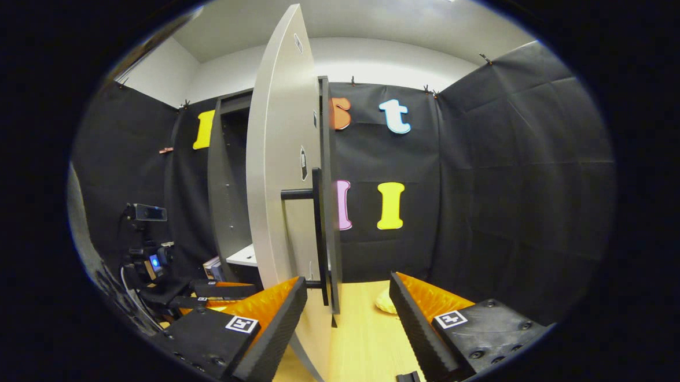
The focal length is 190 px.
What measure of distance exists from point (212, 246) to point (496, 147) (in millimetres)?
1606

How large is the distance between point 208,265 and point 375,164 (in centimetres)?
95.4

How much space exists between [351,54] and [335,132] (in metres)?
0.838

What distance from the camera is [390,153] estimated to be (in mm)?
985

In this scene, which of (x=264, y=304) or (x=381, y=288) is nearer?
(x=264, y=304)

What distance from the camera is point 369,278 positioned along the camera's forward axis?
99.5 centimetres

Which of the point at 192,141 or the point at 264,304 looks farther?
the point at 192,141

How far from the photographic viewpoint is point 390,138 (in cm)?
98.4

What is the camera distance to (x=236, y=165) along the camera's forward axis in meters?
0.603

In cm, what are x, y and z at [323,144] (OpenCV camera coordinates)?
(-3.9, -12.7, 43.8)

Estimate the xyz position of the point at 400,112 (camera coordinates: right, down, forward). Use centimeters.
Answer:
(36.1, -53.2, 98.4)

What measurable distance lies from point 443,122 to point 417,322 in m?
1.199

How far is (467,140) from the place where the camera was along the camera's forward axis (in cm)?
77.4

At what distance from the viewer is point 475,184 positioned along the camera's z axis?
74.6cm

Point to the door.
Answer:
(282, 212)

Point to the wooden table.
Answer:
[363,345]

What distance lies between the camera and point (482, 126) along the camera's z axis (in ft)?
2.146

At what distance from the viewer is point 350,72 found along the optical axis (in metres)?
1.025

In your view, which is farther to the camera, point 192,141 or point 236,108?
point 192,141
